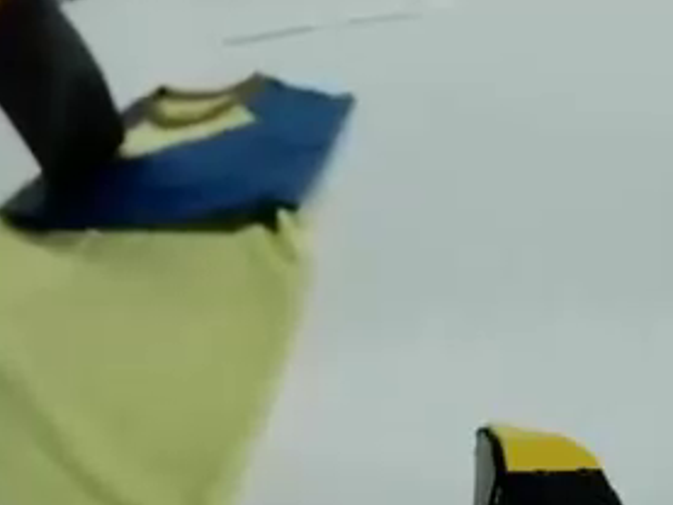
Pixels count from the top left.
> i need the depth for the shirt at (139,287)
Answer in cm.
33.5 cm
> distance camera the spot at pixel (448,239)
Answer in cm.
30.6 cm
> So how far away from us is the spot at pixel (127,268) in this picture (cm)?
35.2 cm
> Can you tell if the collar at (200,105) is more than 100 cm away from the camera?
no
